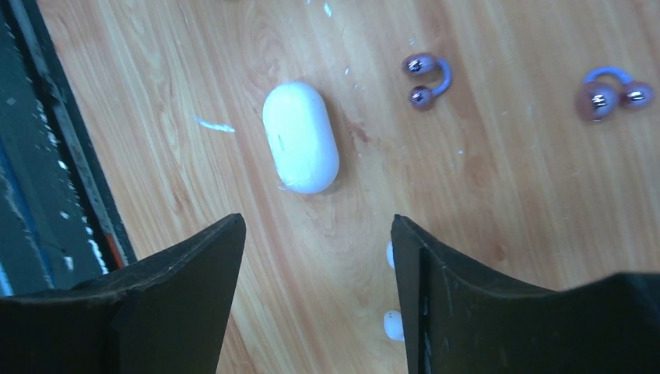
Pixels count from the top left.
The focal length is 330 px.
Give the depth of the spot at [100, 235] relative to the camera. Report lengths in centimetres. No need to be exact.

28

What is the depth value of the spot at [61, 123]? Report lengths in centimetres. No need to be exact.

28

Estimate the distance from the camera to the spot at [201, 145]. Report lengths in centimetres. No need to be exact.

24

